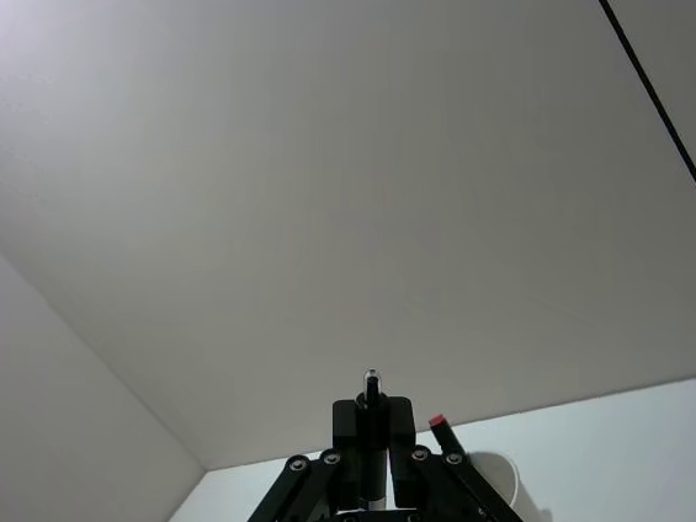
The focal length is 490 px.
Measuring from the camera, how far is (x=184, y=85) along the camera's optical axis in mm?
476

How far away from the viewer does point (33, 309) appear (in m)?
0.76

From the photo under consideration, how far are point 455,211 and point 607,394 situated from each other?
24.5 centimetres

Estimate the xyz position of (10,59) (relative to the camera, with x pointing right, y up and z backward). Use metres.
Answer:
(-0.372, 0.222, -0.546)

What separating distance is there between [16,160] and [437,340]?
22.79 inches

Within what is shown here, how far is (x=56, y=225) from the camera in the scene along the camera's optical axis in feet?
2.21

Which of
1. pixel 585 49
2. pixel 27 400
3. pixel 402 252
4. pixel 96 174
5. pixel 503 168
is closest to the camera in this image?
pixel 585 49

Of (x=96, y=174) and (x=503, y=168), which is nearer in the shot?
(x=503, y=168)

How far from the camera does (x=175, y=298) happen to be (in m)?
0.66

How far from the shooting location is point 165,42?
0.46 metres

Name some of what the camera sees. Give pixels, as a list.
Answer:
- red cap [437,421]

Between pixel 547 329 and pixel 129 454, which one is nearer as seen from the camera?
pixel 547 329

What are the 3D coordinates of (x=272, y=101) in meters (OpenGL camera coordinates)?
(-0.069, 0.147, -0.450)

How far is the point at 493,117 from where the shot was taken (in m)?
0.38

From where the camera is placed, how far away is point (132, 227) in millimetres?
618

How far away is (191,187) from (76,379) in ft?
1.42

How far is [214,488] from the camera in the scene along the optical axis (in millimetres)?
806

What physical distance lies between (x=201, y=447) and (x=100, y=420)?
174 millimetres
